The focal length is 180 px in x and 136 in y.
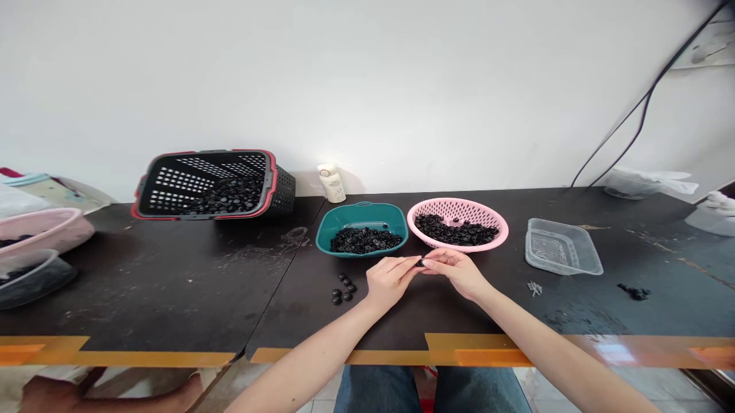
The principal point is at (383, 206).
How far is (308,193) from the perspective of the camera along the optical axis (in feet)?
2.351

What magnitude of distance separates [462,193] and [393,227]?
0.368 metres

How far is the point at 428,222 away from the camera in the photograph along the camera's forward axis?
1.677ft

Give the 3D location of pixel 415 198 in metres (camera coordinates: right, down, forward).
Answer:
(0.136, -0.045, 0.761)

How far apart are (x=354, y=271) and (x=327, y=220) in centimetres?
18.1

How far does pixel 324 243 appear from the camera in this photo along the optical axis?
17.26 inches

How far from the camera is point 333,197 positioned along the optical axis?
66.1cm

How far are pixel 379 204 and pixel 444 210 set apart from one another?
8.02 inches

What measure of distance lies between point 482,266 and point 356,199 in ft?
1.693

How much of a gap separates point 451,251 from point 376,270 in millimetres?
140

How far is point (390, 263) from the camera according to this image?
313 mm

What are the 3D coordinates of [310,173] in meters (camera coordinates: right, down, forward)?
(-0.285, -0.170, 0.707)

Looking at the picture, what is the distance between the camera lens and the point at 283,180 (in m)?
0.562

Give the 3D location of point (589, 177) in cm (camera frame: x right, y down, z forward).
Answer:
(78.0, -14.6, 68.7)

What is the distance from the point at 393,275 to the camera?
11.81 inches

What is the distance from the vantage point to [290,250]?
1.620 ft

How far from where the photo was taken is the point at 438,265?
302mm

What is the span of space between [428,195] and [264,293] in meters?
0.645
